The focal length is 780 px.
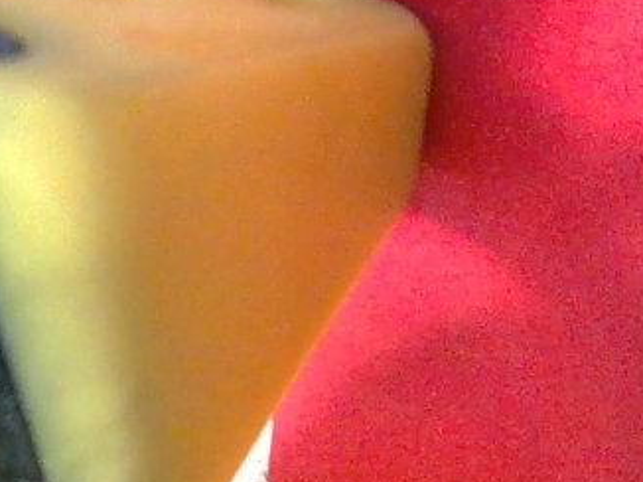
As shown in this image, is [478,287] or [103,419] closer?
[103,419]

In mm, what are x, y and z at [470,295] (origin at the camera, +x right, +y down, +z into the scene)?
(11, 4, 62)

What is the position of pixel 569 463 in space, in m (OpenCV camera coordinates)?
(0.018, 0.017, 0.060)

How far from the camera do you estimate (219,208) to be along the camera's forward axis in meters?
0.033

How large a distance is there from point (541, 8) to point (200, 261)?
0.030 metres

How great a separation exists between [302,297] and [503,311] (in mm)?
20

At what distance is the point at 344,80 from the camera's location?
4.3cm

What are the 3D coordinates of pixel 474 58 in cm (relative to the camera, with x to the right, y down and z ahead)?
(1.0, -1.2, 5.4)

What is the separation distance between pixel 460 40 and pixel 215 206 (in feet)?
0.090

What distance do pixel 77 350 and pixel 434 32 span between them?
0.035 metres

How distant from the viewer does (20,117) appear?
0.90 inches

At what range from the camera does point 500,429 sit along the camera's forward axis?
63 millimetres

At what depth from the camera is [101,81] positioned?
2.5 cm

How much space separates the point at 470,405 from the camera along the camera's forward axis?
0.211 feet

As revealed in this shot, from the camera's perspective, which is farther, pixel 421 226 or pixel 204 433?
pixel 421 226

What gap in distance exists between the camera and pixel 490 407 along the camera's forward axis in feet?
0.207

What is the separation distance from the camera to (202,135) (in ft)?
0.098

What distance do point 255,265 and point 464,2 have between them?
25mm

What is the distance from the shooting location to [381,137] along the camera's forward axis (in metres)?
0.051

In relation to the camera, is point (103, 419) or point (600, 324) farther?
point (600, 324)
